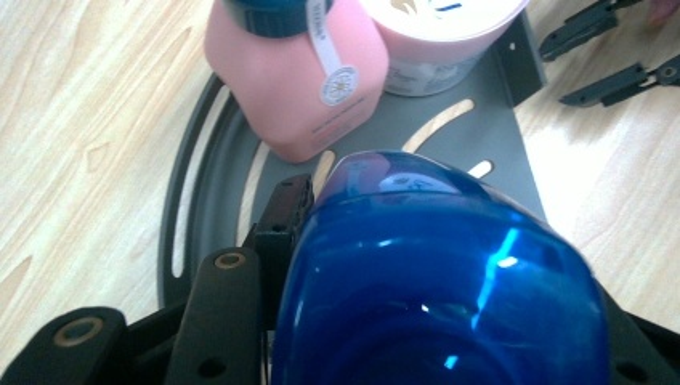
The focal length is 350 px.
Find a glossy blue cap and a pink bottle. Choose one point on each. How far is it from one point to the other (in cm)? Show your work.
Glossy blue cap: at (270, 18), depth ≈ 10.0 cm
Pink bottle: at (303, 74), depth ≈ 12.2 cm
Offset in the image plane ≈ 1.2 cm
Depth offset = 12.2 − 10.0 = 2.2 cm
Straight-line distance = √(offset in the image plane² + depth offset²) = √(1.2² + 2.2²) = 2.5 cm
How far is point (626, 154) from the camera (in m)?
0.22
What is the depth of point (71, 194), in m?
0.22
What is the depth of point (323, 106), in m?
0.14
